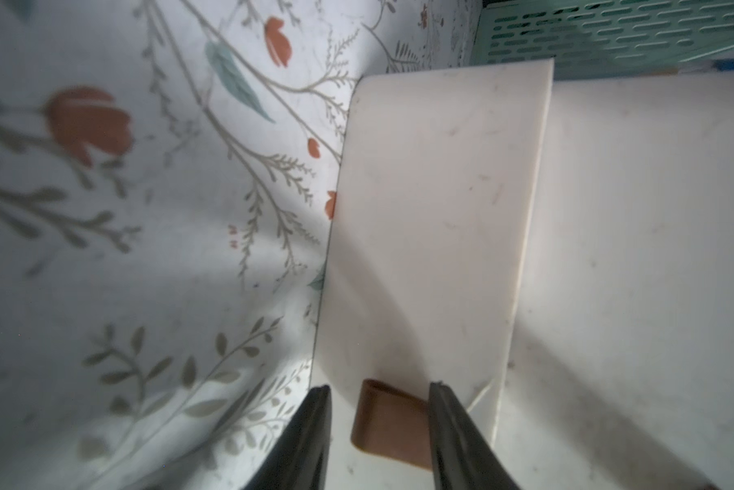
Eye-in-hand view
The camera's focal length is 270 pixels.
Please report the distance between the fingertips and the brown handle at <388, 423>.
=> 0.010 metres.
